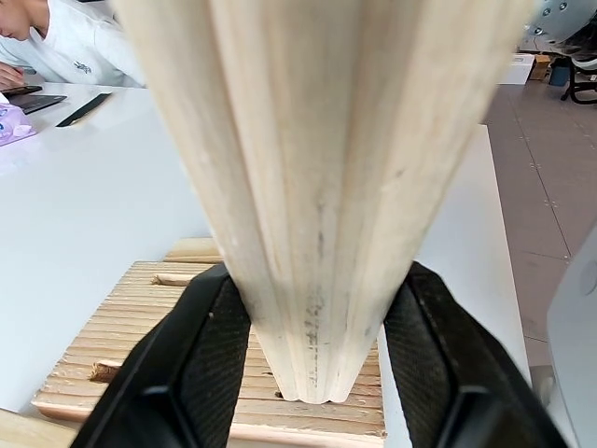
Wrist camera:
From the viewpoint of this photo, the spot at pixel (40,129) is 63.5 centimetres away.
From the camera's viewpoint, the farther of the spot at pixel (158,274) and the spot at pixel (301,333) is the spot at pixel (158,274).
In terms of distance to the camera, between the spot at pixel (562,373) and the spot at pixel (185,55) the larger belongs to the spot at pixel (562,373).
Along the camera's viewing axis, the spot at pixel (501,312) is 25.7 centimetres out.
